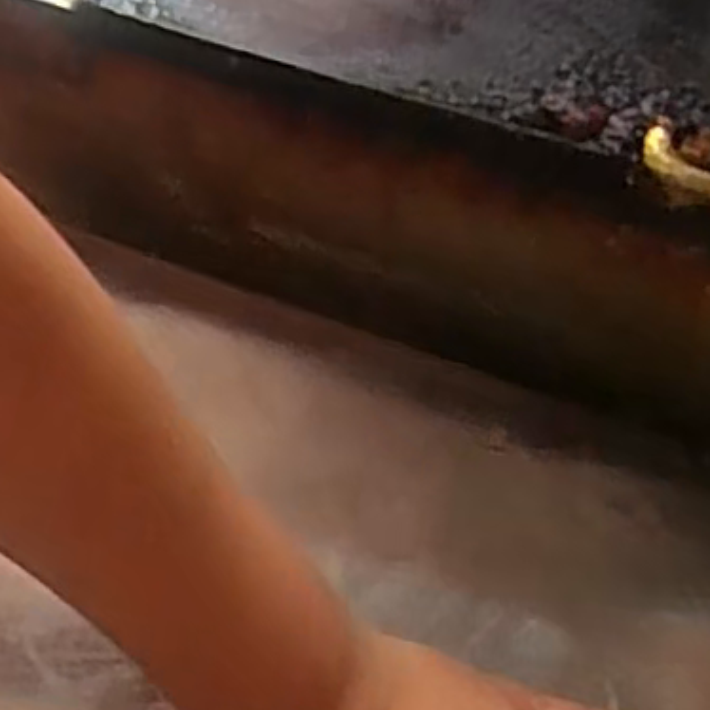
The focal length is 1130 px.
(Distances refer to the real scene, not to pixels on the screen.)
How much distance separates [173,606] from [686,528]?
289 mm

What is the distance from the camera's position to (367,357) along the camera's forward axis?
1.660ft

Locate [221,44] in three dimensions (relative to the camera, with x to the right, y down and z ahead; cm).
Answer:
(-4.9, -11.4, 40.2)

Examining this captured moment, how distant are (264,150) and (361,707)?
21.4cm

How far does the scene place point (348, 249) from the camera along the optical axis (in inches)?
18.95

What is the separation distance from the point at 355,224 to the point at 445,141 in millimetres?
65

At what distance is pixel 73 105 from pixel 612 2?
0.223m

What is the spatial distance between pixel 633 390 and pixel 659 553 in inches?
3.39

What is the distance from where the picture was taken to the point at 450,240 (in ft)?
1.505

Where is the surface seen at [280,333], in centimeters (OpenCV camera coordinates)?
(-3.4, -1.1, 50.6)

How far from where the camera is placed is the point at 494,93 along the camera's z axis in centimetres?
41.2

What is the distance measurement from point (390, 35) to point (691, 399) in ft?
0.649

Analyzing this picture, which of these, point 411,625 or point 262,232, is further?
point 262,232

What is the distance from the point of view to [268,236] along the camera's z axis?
0.489 m

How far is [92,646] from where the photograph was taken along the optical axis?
0.399m

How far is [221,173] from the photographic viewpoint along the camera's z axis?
0.467 meters

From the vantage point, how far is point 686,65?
436mm

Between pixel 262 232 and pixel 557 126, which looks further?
pixel 262 232

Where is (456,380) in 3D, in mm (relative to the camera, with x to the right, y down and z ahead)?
(44, 10, 506)

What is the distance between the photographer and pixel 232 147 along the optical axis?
45.3cm
